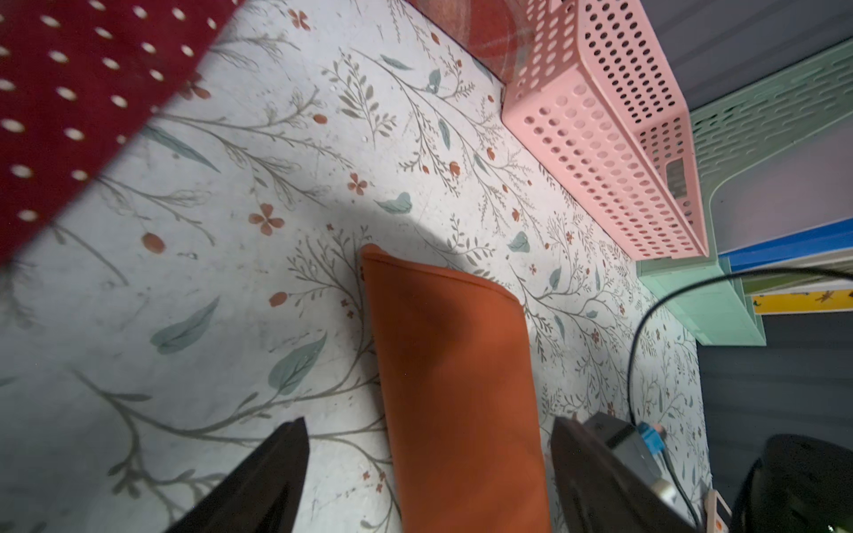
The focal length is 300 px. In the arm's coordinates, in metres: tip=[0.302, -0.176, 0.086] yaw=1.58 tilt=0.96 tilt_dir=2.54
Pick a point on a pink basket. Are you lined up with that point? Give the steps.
Pink basket: at (596, 113)
Spot straight below the gripper: (334, 406)
Gap right in the picture ≈ 0.176 m
Gap up in the picture ≈ 0.204 m
Picture right, in the arm's axes = (cos(yaw), sin(yaw)) = (cos(1.58), sin(1.58)) = (-0.009, 1.000)
Picture up, in the arm's axes = (-sin(yaw), cos(yaw)) = (-1.000, -0.009)
Move = gap right × picture right + gap up × picture up = 0.176 × (-0.009, 1.000) + 0.204 × (-1.000, -0.009) = (-0.206, 0.174) m
Target = tip + move = (0.302, -0.176) + (-0.206, 0.174) = (0.096, -0.002) m
Distance to move = √((-0.206)² + 0.174²) = 0.270 m
Lined up (within 0.02 m)? 0.270 ≥ 0.02, so no
